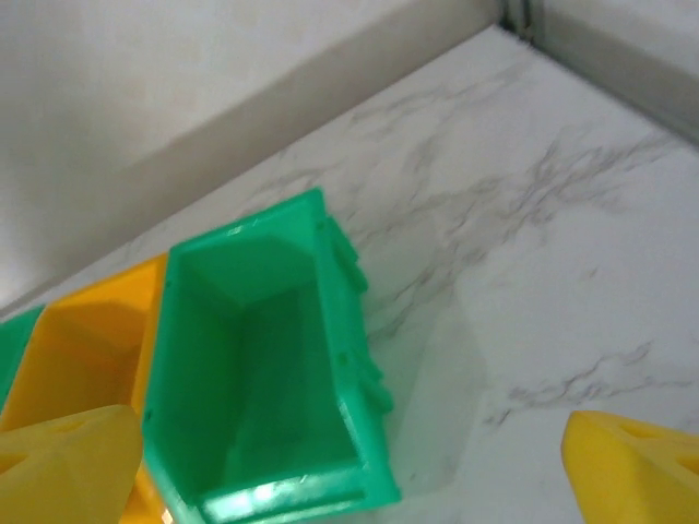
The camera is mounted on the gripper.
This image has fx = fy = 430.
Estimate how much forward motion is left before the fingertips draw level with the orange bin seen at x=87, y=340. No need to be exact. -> About 8 inches.
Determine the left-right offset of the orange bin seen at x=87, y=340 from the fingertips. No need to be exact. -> 8 inches to the left.
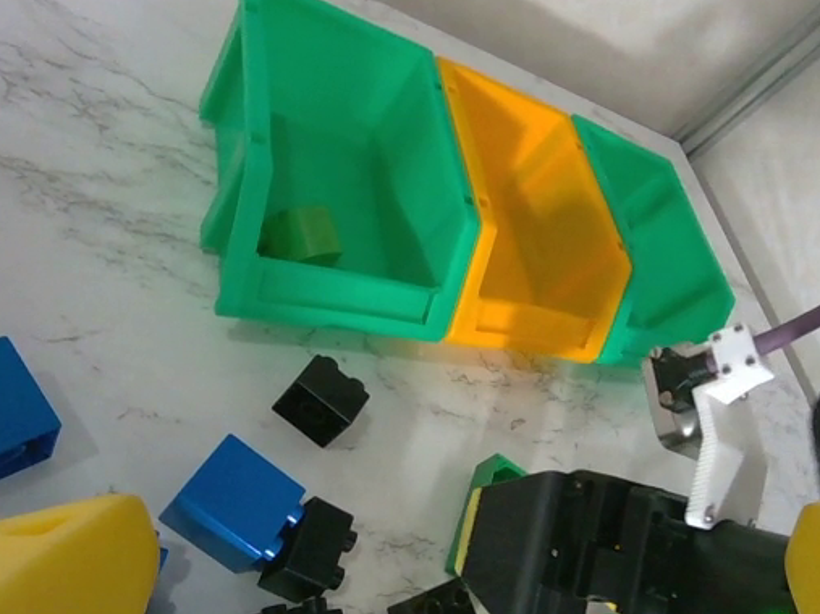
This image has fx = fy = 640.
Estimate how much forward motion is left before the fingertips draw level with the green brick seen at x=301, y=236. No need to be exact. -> About 9 inches.
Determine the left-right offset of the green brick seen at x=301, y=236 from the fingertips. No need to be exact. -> 4 inches to the left.
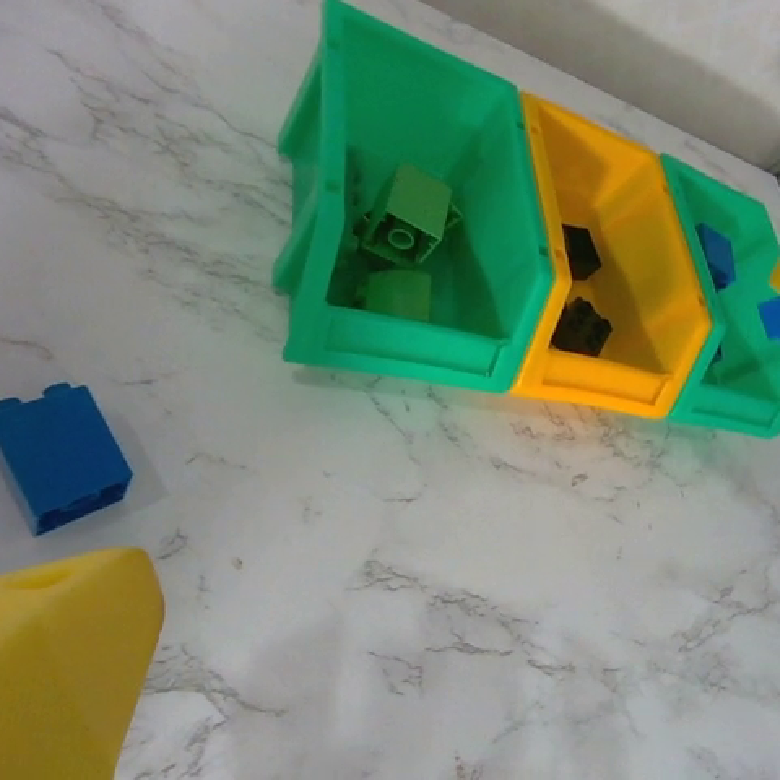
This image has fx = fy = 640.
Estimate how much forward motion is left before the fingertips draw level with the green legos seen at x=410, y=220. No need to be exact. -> About 10 inches.
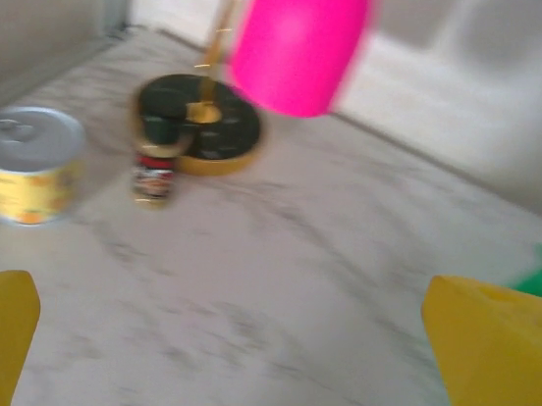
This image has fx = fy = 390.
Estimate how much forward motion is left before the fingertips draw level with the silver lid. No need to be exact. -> About 7 inches.
